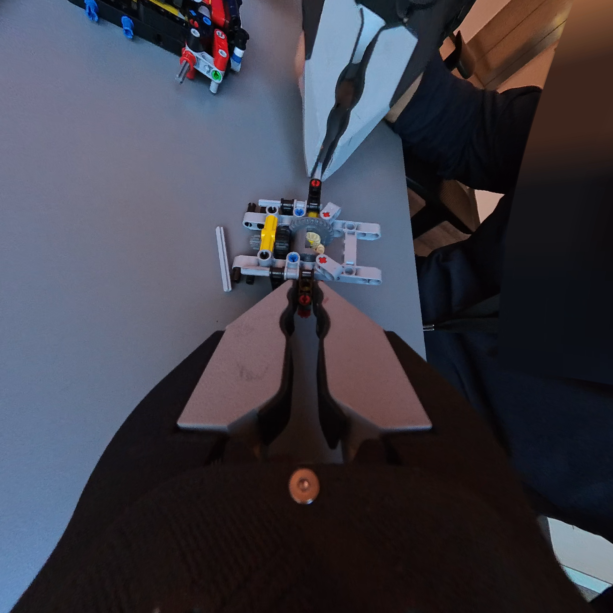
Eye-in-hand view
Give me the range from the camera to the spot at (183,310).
about 0.131 m

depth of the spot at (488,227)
about 0.328 m

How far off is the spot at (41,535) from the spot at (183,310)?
about 0.091 m

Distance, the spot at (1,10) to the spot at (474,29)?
about 5.979 m

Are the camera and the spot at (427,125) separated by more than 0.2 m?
yes

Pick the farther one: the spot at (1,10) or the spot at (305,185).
the spot at (305,185)

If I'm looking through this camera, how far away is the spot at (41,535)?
about 0.086 m

